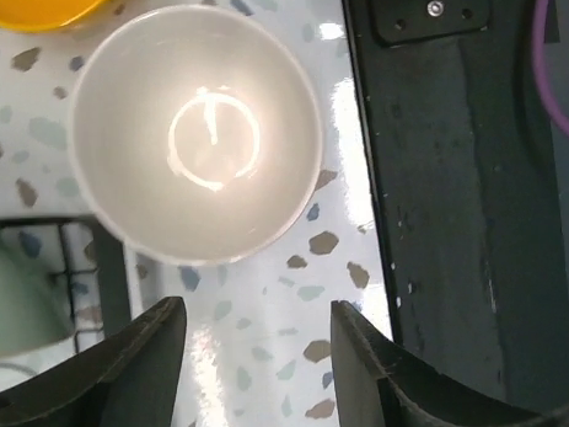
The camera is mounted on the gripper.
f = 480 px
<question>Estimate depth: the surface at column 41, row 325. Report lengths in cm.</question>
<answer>22.3 centimetres.</answer>
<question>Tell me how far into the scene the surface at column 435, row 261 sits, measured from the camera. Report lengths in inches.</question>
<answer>12.0 inches.</answer>
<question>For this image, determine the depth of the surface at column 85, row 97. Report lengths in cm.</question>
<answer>21.9 centimetres.</answer>
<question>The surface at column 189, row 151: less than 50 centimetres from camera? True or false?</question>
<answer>True.</answer>
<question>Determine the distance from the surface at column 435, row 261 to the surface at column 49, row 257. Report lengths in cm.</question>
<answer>24.5 centimetres.</answer>
